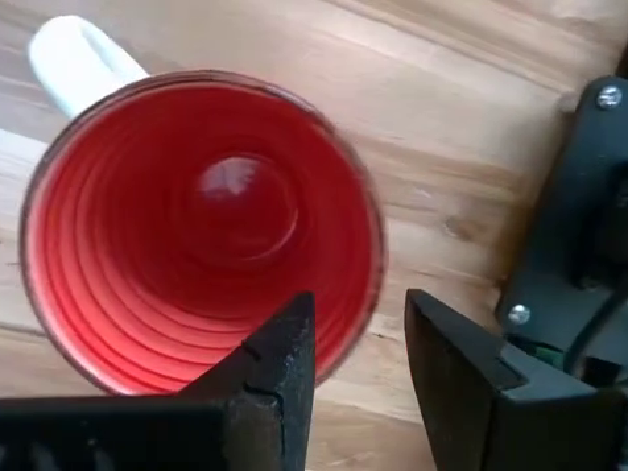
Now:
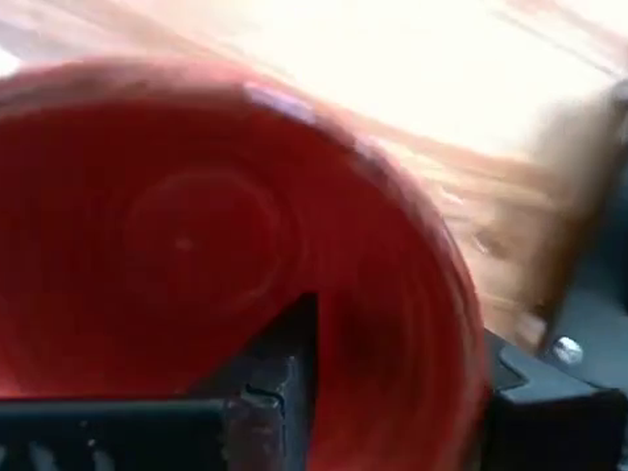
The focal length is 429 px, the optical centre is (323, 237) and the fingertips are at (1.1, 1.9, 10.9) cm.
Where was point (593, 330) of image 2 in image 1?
[539, 296]
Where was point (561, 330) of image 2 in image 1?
[515, 298]
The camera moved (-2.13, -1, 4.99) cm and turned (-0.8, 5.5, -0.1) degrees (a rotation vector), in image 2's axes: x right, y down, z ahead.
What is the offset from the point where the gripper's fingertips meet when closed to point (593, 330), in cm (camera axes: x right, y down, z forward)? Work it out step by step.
In image 1: (539, 296)
Lens distortion: small
Without the rotation = (539, 296) rotated by (0.8, -5.5, 0.1) degrees = (489, 288)
Disparity in x = 489 − 593 = -104 px
Pixels from centre = 489 − 323 = 166 px
Depth = (focal length × move right − pixels from centre × move ahead) ÷ disparity = (429 × (-2.13) − 166 × 4.99) ÷ (-104) = (-913.77 − 828.34) ÷ (-104) = -1742.11 ÷ (-104) = 16.8 cm
Right of the camera = (x − centre x) × depth ÷ focal length = (593 − 323) × 16.8 ÷ 429 = 10.6 cm
Down from the camera = (y − centre y) × depth ÷ focal length = (330 − 237) × 16.8 ÷ 429 = 3.6 cm
From the fingertips = (right, down, depth) − fingertips = (10.6, 3.6, 16.8) − (1.1, 1.9, 10.9) = (9.5, 1.7, 5.9) cm
Between the fingers? no
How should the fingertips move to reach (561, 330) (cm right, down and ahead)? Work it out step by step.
In image 1: (515, 298)
Lens distortion: small
Without the rotation = (515, 298) rotated by (0.8, -5.5, 0.1) degrees = (467, 290)
Disparity in x = 467 − 561 = -94 px
Pixels from centre = 467 − 323 = 144 px
Depth = (focal length × move right − pixels from centre × move ahead) ÷ disparity = (429 × (-2.13) − 144 × 4.99) ÷ (-94) = (-913.77 − 718.56) ÷ (-94) = -1632.33 ÷ (-94) = 17.4 cm
Right of the camera = (x − centre x) × depth ÷ focal length = (561 − 323) × 17.4 ÷ 429 = 9.7 cm
Down from the camera = (y − centre y) × depth ÷ focal length = (330 − 237) × 17.4 ÷ 429 = 3.8 cm
From the fingertips = (right, down, depth) − fingertips = (9.7, 3.8, 17.4) − (1.1, 1.9, 10.9) = (8.6, 1.9, 6.5) cm
Between the fingers? no
